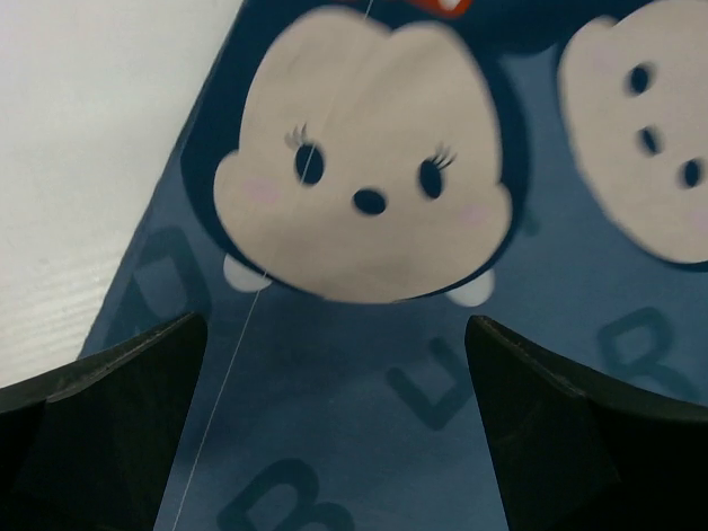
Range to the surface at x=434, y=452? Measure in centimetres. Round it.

21 centimetres

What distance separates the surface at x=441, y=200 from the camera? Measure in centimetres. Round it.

22 centimetres

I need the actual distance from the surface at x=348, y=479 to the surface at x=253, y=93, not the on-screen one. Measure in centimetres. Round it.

18 centimetres

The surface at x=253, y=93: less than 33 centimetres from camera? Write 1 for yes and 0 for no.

1

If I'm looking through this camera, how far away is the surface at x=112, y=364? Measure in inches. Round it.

4 inches

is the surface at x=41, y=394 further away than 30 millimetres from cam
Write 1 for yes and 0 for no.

1

